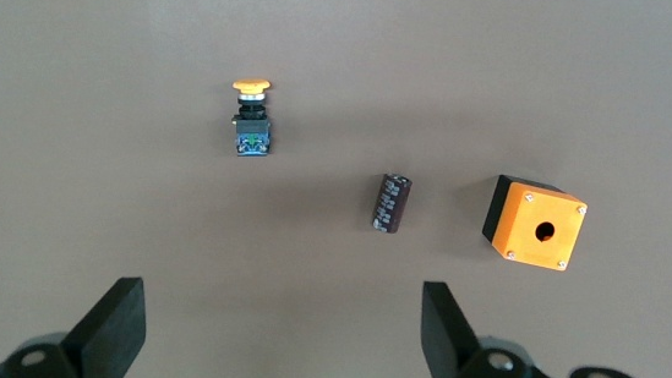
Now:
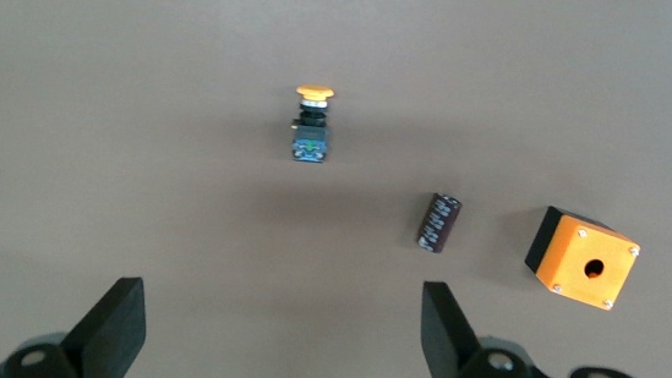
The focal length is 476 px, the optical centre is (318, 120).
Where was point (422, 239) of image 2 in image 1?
[376, 221]
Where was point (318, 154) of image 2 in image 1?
[262, 147]
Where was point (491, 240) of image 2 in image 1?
[446, 215]
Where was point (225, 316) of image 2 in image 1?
[191, 318]
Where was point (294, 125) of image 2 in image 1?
[234, 120]
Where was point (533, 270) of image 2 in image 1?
[489, 240]
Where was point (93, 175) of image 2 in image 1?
[40, 192]
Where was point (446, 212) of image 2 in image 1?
[395, 191]
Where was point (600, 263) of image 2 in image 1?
[550, 225]
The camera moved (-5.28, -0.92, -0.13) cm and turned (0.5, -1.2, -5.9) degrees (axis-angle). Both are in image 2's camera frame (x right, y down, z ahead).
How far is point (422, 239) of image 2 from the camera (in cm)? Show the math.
Same point in image 1: (376, 221)
Lens distortion: small
Corrected for the turn = (376, 221) rotated by (-0.5, 1.2, 5.9) degrees = (375, 232)
Parallax in x = 375 − 422 = -47 px
Pixels from centre = 375 − 318 = 57 px
Depth = (focal length × move right − pixels from centre × move ahead) / parallax = (476 × (-5.28) − 57 × (-0.13)) / (-47) = (-2513.28 − (-7.41)) / (-47) = -2505.87 / (-47) = 53.3 cm
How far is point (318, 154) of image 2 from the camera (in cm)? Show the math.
Same point in image 1: (262, 147)
Lens distortion: small
Corrected for the turn = (262, 147) rotated by (-0.5, 1.2, 5.9) degrees = (269, 146)
Parallax in x = 269 − 318 = -49 px
Pixels from centre = 269 − 318 = -49 px
Depth = (focal length × move right − pixels from centre × move ahead) / parallax = (476 × (-5.28) − (-49) × (-0.13)) / (-49) = (-2513.28 − 6.37) / (-49) = -2519.65 / (-49) = 51.4 cm
